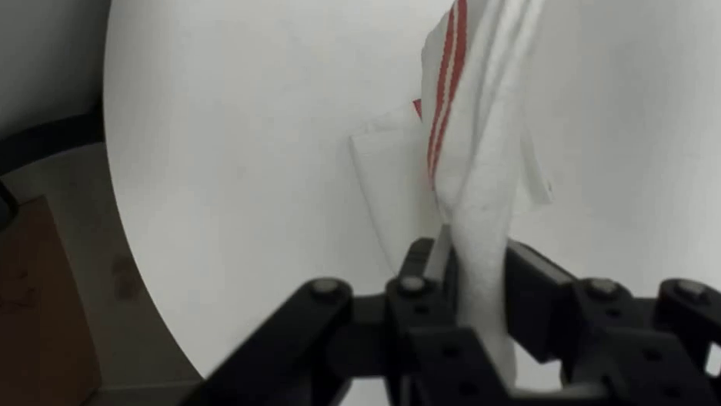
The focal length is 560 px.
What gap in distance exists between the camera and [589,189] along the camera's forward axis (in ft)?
1.727

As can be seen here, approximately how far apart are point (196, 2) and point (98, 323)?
4.084ft

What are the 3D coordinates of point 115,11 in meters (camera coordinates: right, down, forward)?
(-0.236, -0.184, 0.544)

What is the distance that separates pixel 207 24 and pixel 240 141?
0.375ft

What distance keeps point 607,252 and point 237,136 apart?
0.377 m

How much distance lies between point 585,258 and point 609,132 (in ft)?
0.399

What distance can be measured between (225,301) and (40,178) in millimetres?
1065

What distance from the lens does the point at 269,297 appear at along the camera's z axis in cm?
60.6

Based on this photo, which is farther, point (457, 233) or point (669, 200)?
point (669, 200)

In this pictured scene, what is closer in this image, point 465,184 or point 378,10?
point 465,184

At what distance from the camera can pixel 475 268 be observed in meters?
0.152

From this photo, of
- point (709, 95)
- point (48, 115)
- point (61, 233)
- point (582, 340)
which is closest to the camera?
point (582, 340)

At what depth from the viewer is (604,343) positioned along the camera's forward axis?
0.099m

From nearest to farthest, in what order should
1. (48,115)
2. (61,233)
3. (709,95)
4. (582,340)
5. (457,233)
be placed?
(582,340), (457,233), (709,95), (48,115), (61,233)

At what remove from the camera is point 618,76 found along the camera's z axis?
0.497 m

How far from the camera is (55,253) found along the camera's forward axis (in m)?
1.423

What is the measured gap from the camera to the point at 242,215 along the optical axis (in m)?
0.584

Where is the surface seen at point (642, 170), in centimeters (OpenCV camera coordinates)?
(25.8, -3.0, 51.6)

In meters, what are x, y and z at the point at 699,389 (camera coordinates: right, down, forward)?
(0.052, 0.028, 0.086)

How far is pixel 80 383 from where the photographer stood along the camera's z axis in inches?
56.56

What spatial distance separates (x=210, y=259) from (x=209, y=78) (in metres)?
0.189

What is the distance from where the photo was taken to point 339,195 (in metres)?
0.562

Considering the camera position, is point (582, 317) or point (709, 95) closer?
point (582, 317)
